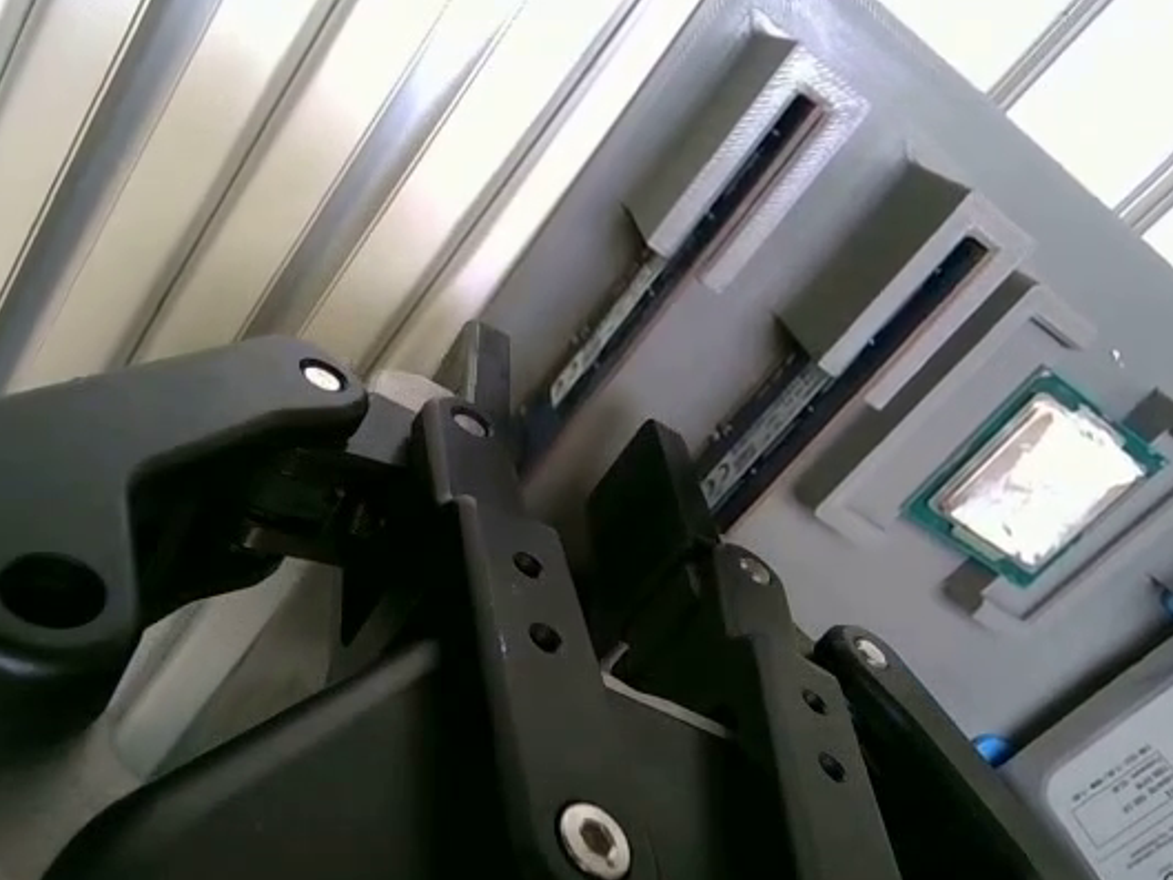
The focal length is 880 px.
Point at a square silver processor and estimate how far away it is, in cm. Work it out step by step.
Pixel: (1054, 468)
Edge pixels: (980, 544), (1103, 422)
Apparent size = √((1103 - 980)² + (544 - 422)²) = 173 px
Physical size ≈ 3.2 cm
Depth = focal length · physical size / apparent size = 880 · 3.2 / 173 = 16.3 cm
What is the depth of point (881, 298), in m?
0.139
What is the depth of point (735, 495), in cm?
15.9
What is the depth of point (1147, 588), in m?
0.197
